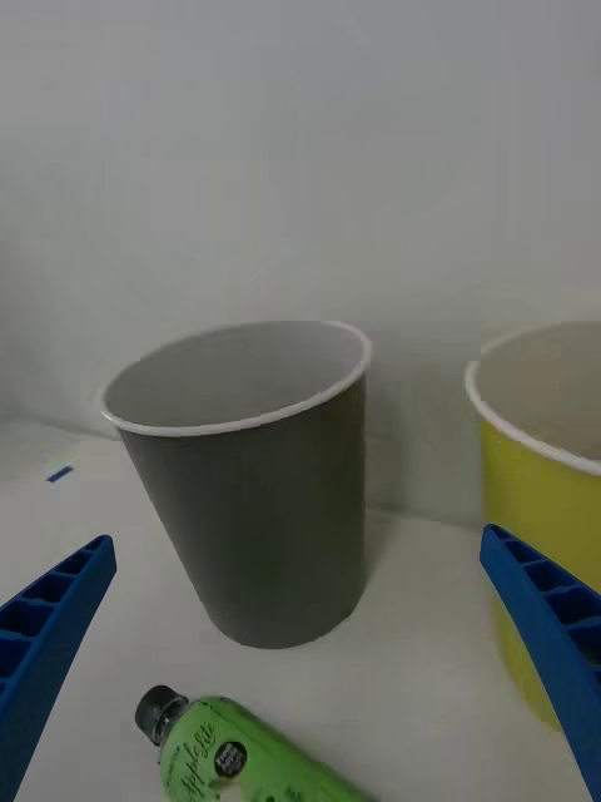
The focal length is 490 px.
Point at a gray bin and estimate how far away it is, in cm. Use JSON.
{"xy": [251, 501], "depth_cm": 32.2}
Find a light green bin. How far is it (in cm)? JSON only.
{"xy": [545, 501], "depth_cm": 23.6}
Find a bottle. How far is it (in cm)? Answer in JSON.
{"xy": [232, 758], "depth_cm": 27.6}
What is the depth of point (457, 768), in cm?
30.9
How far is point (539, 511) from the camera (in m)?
0.244
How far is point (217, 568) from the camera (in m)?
0.369
